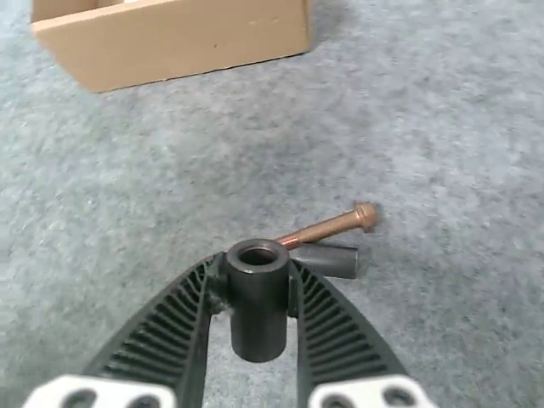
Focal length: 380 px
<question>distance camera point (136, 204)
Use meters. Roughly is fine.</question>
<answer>0.27</answer>
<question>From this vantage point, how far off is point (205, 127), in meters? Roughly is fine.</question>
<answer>0.28</answer>
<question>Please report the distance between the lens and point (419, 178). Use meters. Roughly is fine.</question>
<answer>0.24</answer>
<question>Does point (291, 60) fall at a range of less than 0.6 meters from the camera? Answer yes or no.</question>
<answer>yes</answer>
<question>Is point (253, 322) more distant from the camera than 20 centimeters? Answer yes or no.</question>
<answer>no</answer>
